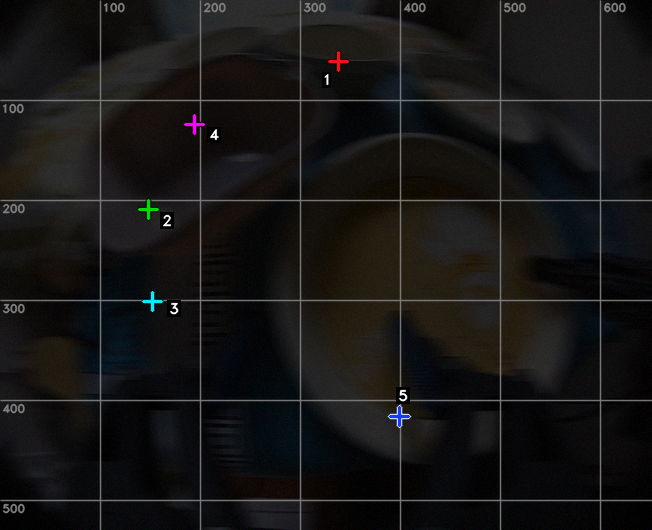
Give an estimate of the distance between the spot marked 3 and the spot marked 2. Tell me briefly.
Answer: approx 0.065 meters
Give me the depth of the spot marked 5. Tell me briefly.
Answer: Around 0.107 meters.
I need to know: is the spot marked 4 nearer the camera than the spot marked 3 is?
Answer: No
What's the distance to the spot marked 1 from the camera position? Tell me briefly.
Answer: Maybe 0.145 meters.
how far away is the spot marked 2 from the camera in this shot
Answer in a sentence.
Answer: The depth is 0.145 meters.
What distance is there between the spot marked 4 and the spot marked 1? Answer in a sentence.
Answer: I'd say 0.124 meters.
